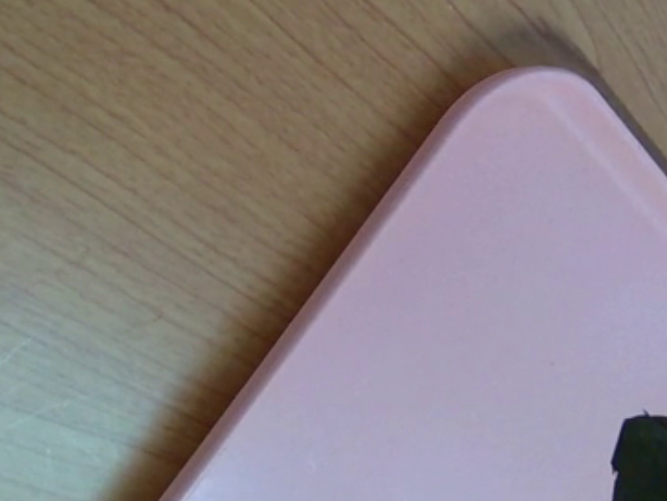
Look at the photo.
(1) Camera-to-surface at (330, 55) range? (Unit: centimeters)
Solution: About 17.8 cm.
(2) Give me the direct distance from the surface at (235, 278) to the surface at (332, 426). (Unit: centimeters)
Solution: About 6.1 cm.
(3) Find the depth of the surface at (10, 307). (Unit: centimeters)
Solution: About 16.4 cm.
(4) What's the length of the vector from the surface at (193, 377) to the surface at (10, 307)? (Unit: centimeters)
Solution: About 5.3 cm.
